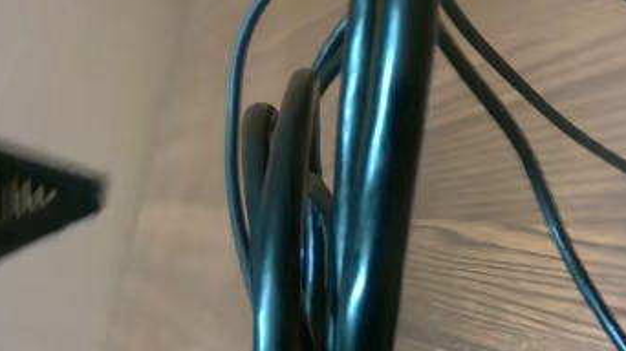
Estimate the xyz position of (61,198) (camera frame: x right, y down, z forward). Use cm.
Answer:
(-10.0, 0.9, 24.1)

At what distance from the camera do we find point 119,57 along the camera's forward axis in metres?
0.970

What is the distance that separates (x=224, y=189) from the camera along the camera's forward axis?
2.357 ft

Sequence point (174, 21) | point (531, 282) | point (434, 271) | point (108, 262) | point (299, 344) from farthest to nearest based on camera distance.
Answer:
point (174, 21), point (108, 262), point (434, 271), point (531, 282), point (299, 344)

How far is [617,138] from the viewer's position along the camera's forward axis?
308 millimetres

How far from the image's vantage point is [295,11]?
0.676m

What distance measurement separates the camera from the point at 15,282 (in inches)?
34.66

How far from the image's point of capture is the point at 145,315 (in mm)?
833

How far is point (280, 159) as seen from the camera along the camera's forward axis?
0.078 metres

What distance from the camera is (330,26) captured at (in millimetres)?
600

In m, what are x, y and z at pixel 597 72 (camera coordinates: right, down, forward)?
(0.161, -0.059, 0.328)

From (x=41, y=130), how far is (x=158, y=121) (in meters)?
0.181

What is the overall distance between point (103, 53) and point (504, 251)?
787mm

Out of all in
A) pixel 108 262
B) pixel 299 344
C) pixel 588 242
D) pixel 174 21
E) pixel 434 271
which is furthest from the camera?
pixel 174 21

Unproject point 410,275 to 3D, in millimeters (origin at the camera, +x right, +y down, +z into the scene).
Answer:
(69, 70, 415)

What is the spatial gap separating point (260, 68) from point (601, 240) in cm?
49.6

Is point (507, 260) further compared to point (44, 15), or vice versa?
point (44, 15)

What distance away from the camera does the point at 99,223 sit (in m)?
0.947

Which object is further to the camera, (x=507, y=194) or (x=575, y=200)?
(x=507, y=194)

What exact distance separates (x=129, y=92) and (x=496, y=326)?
0.787m

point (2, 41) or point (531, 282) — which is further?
point (2, 41)

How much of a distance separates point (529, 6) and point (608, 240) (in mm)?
167

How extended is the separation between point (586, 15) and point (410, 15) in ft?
1.102
